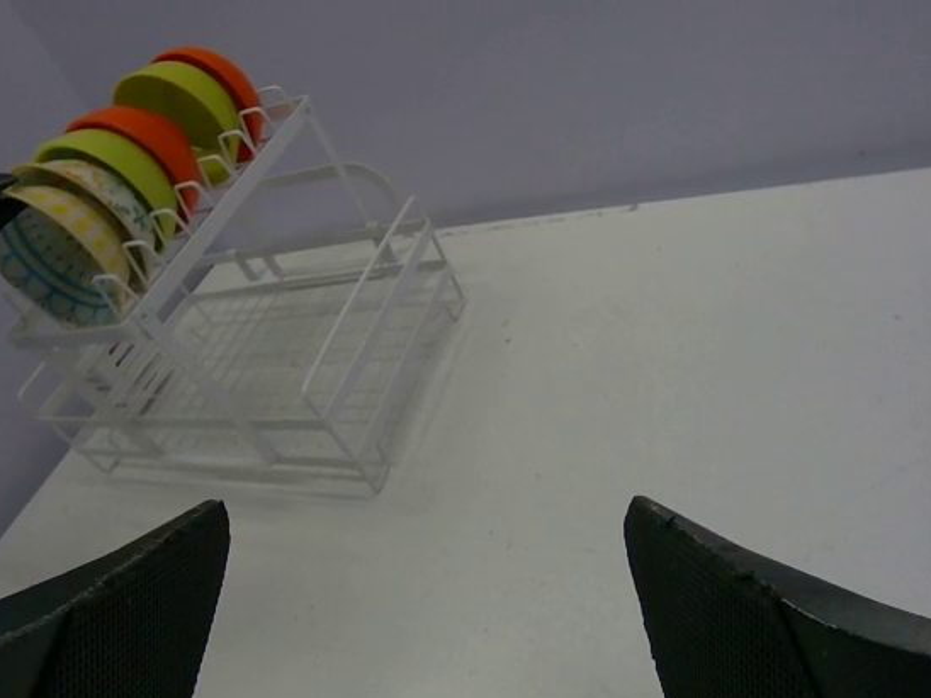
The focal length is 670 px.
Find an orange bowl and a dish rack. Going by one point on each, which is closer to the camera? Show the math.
Orange bowl: pixel (218, 67), depth ≈ 55.7 cm
Dish rack: pixel (270, 352), depth ≈ 81.0 cm
Compare the depths: 55.7 < 81.0
Closer: orange bowl
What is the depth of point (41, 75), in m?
0.85
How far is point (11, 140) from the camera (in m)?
0.82
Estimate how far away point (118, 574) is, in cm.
9.9
